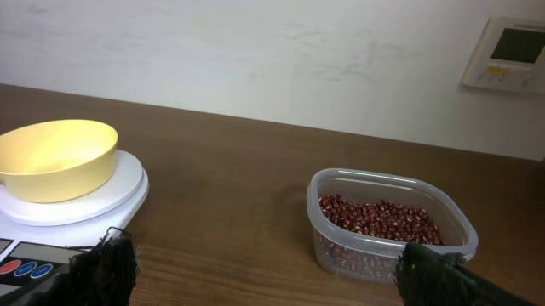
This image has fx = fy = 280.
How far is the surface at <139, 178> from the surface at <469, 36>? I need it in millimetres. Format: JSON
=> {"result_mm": 599}
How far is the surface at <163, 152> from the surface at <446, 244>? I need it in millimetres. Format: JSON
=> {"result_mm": 413}
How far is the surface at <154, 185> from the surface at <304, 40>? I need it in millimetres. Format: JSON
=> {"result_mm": 380}
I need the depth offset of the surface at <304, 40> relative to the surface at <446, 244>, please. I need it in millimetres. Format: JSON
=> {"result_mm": 252}
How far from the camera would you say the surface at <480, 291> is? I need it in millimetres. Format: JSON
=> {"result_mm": 61}
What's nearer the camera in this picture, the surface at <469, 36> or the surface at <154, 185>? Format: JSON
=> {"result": "surface at <154, 185>"}
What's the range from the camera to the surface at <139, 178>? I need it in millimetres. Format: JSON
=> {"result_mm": 338}
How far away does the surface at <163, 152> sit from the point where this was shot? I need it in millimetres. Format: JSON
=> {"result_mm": 462}
